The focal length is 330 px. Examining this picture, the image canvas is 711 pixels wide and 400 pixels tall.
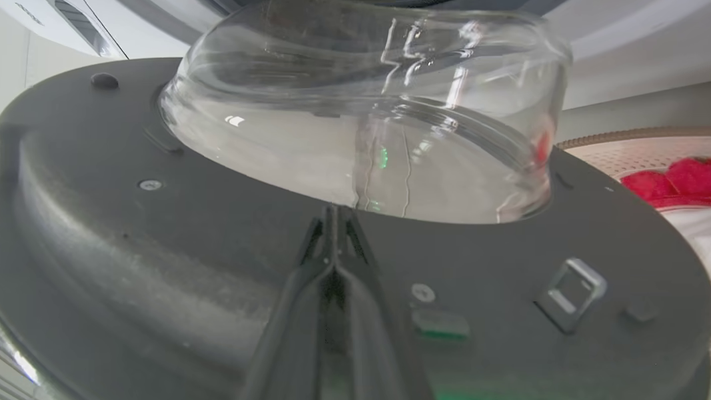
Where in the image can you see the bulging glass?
(371, 126)

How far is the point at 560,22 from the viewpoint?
0.307m

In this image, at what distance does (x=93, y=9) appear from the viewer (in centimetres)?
29.3

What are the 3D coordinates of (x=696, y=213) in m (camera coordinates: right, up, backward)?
(0.390, -0.015, -0.389)

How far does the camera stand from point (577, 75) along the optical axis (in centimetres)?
39.2

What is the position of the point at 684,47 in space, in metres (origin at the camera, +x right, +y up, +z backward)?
(0.309, 0.144, -0.316)

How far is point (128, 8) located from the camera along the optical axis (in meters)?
0.299

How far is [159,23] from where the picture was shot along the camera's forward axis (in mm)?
330

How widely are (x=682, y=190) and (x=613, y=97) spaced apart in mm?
144

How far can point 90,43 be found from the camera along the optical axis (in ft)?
1.142

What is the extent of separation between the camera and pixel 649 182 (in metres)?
0.452

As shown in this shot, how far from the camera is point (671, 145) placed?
37.1cm

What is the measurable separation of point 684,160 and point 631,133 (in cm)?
7.6

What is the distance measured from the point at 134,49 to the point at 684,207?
684 millimetres
